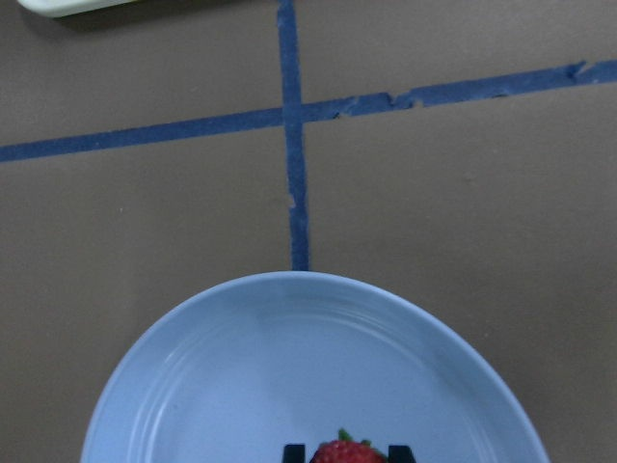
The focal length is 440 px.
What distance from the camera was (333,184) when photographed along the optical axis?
23.2 cm

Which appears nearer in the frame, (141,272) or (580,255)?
(580,255)

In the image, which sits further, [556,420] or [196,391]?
[196,391]

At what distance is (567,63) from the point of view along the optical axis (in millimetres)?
211

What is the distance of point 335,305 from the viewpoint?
0.223m

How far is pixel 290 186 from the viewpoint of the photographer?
9.40 inches

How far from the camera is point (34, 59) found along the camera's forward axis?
0.944 ft

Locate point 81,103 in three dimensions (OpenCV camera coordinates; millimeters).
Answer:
(-141, -78, 275)

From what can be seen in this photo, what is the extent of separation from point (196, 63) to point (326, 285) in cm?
15.0

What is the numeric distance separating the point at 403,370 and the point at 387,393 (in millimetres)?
14

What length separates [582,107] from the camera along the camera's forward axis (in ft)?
0.680

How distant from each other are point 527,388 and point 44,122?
12.32 inches

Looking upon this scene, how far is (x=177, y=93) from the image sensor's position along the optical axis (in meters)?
0.259

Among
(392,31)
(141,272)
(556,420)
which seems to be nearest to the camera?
(556,420)

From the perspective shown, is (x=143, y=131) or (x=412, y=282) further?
(x=143, y=131)

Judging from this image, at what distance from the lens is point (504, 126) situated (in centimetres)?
21.5

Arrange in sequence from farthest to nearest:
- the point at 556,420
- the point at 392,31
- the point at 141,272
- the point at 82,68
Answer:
the point at 82,68, the point at 141,272, the point at 392,31, the point at 556,420

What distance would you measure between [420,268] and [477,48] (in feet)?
0.370

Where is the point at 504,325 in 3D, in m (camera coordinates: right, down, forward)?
(0.092, 0.045, 0.208)

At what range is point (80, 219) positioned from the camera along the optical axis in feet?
0.882

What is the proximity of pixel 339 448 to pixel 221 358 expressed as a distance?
4.35 inches

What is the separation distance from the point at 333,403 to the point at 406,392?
0.122ft

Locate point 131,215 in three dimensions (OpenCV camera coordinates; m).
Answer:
(-0.104, -0.008, 0.261)
